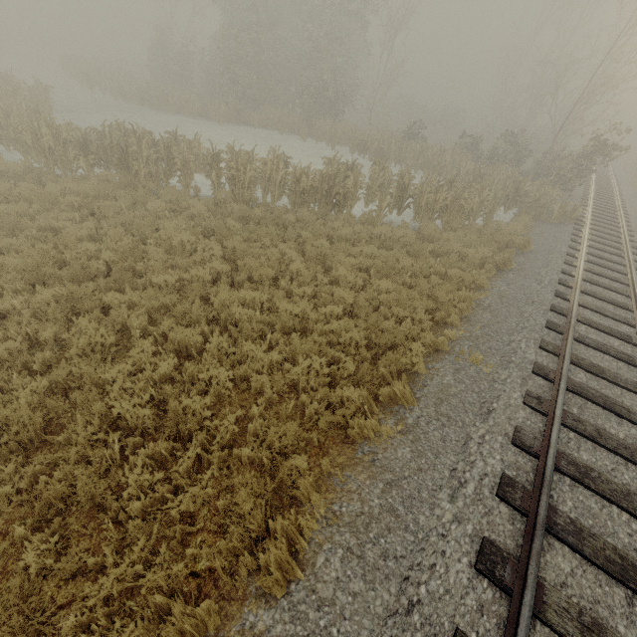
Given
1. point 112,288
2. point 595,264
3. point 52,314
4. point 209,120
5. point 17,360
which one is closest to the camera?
point 17,360

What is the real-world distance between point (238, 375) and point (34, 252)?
19.4 ft

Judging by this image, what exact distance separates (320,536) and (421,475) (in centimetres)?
165

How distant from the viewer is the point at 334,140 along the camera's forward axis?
2478cm

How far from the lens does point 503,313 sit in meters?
8.36

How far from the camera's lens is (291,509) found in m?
3.94

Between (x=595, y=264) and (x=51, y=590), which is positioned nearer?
(x=51, y=590)

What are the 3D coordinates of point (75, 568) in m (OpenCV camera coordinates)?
(-2.74, 2.81, 3.58)

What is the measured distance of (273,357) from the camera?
6184 millimetres

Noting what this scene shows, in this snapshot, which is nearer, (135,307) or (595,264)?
(135,307)

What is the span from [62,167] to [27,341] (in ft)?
33.8

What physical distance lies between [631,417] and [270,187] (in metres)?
13.0

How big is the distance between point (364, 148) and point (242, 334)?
2225 cm

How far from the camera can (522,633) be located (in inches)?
120

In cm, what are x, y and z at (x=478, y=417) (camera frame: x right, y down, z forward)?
(274, 170, 547)

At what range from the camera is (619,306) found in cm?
919

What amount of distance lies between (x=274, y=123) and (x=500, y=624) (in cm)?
3169

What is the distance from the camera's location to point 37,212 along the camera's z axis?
30.5 ft

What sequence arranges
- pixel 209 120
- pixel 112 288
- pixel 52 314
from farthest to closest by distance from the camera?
pixel 209 120
pixel 112 288
pixel 52 314

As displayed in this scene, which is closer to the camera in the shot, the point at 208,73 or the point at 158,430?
the point at 158,430

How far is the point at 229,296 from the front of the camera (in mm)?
7793

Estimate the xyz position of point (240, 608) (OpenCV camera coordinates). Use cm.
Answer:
(-83, 308, 338)
